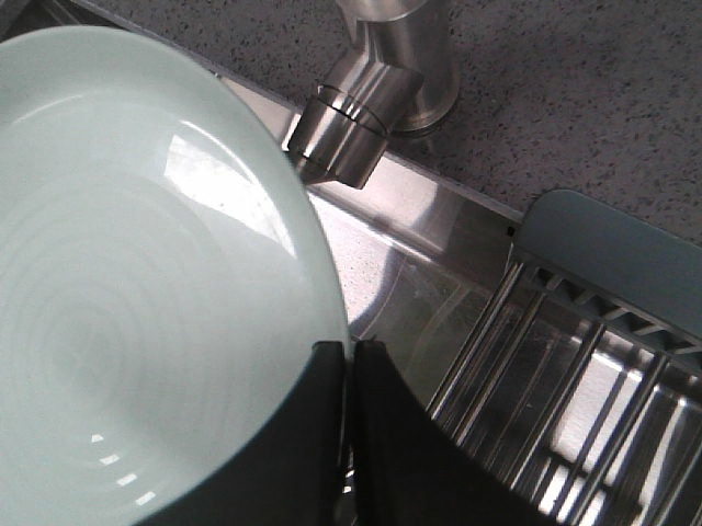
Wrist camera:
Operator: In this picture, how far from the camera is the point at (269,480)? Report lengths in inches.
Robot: 2.6
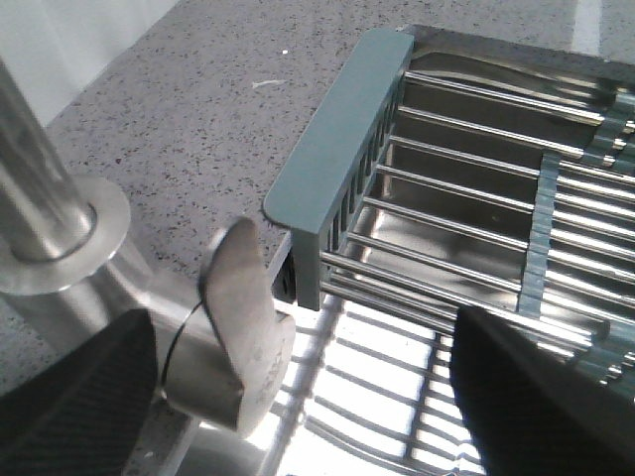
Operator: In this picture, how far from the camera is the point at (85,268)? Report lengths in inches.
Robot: 5.5
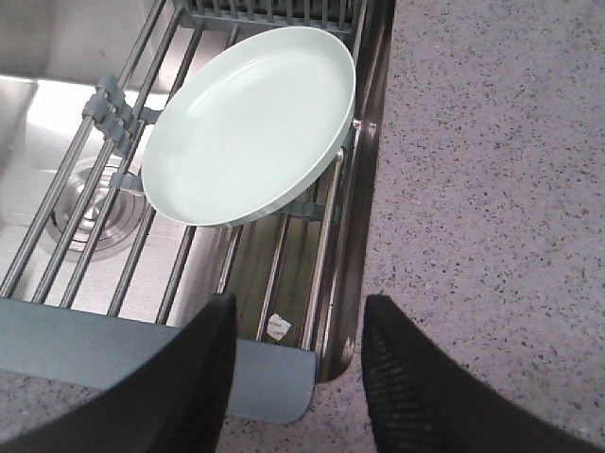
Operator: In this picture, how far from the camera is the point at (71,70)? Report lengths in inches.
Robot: 23.8
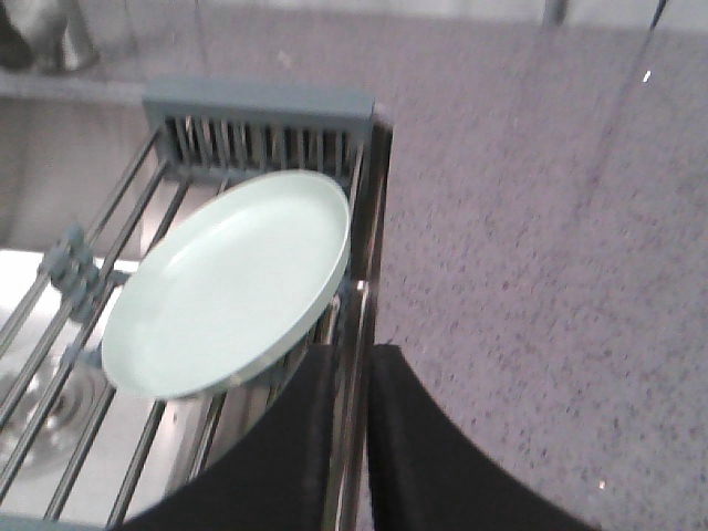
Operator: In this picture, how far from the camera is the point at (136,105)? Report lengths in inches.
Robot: 19.1
